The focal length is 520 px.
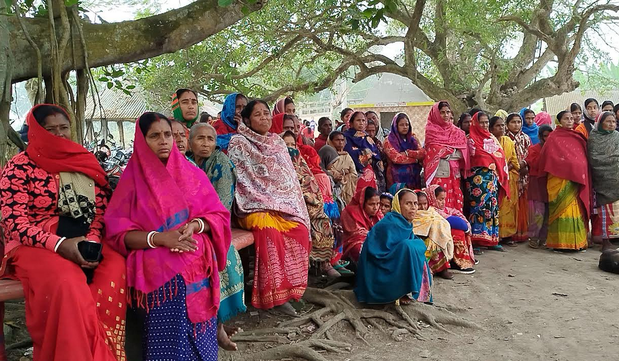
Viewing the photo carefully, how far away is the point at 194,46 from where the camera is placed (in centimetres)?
953

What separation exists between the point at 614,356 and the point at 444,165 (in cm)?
349

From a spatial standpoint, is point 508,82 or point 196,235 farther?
point 508,82

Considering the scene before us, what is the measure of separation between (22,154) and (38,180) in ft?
0.66

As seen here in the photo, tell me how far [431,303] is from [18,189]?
3.58m

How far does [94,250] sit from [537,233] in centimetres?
654

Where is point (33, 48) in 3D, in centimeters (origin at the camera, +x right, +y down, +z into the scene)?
(-220, -105, 418)

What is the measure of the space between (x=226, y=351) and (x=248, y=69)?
8267mm

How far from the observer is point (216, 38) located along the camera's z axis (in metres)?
9.48

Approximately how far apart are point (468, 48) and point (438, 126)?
457 cm

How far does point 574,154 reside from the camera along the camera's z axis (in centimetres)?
693

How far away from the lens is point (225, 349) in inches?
146

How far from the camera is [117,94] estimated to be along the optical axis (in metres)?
24.9

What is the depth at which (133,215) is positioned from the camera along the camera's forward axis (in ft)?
9.73

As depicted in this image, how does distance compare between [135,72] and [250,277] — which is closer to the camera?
[250,277]

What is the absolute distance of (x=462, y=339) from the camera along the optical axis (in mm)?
4215

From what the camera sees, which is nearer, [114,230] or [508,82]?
[114,230]

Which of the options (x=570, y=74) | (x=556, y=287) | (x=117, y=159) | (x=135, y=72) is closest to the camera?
(x=556, y=287)

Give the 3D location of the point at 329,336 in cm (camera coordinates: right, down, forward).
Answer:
(16, 125, 421)

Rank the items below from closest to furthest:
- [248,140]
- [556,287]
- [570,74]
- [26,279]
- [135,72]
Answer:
[26,279] → [248,140] → [556,287] → [135,72] → [570,74]

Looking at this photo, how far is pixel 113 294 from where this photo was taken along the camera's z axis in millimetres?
2844

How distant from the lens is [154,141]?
10.0 feet

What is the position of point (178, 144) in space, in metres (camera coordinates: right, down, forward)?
(-0.92, -0.25, 3.70)
